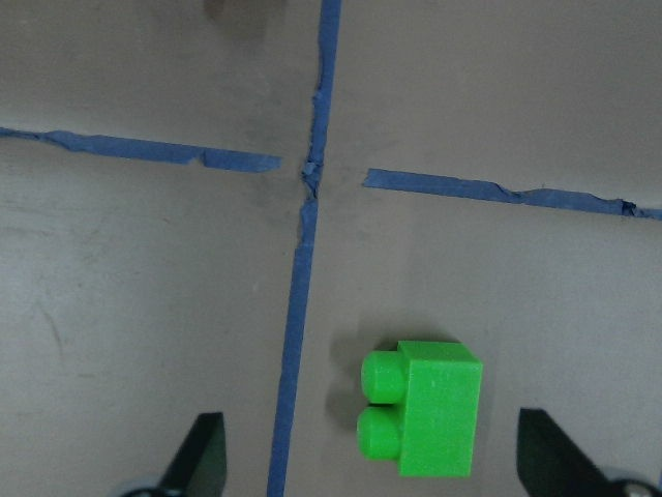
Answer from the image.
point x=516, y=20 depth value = 0.249 m.
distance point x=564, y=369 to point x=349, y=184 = 0.165 m.
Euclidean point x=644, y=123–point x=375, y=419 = 0.217 m.
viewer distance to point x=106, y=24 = 0.236 m.
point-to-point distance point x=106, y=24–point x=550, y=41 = 0.228 m.
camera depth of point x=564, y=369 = 0.278 m.
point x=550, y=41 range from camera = 0.252 m.
